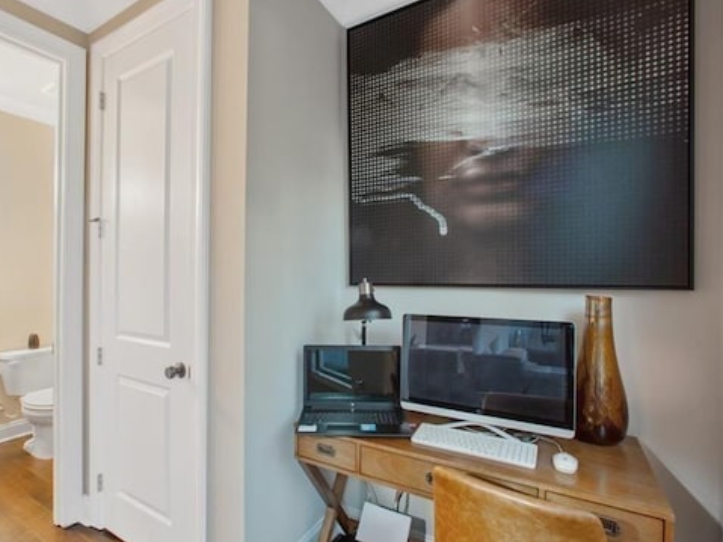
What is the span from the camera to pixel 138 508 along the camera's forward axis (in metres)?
1.62

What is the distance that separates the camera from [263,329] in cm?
146

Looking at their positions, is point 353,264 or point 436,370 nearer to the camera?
point 436,370

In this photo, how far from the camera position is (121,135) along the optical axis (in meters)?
1.75

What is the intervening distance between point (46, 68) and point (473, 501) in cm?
337

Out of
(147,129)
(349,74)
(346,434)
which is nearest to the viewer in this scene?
(346,434)

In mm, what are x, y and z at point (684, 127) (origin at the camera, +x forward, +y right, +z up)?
(1415, 1072, 477)

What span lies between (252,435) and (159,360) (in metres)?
0.54

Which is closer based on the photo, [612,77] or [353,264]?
[612,77]

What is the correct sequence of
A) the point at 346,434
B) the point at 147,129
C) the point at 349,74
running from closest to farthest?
1. the point at 346,434
2. the point at 147,129
3. the point at 349,74

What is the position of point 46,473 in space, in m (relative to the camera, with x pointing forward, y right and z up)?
(2.26, -2.05, -1.31)

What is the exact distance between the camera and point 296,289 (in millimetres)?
1662

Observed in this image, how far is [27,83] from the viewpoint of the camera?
257 cm

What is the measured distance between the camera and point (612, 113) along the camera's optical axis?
4.94 feet

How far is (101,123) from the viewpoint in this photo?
71.4 inches

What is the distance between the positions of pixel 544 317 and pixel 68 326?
219cm

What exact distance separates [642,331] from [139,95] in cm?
227

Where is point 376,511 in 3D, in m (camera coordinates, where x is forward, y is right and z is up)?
(1.73, 0.06, -1.10)

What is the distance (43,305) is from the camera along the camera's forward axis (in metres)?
2.97

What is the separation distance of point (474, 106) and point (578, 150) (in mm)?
455

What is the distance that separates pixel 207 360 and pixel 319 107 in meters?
1.27

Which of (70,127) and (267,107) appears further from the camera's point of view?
(70,127)

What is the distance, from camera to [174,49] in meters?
1.58
